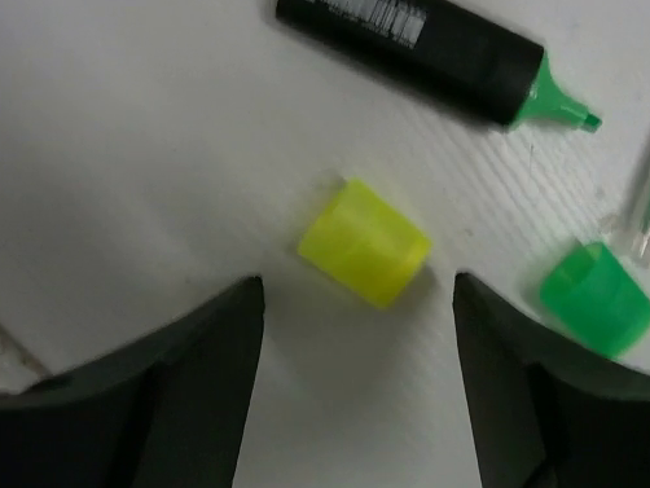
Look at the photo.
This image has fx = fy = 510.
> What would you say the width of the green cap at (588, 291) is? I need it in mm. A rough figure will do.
33 mm
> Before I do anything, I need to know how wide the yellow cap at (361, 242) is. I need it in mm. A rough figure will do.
32 mm
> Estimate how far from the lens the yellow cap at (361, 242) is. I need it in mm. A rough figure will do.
144 mm
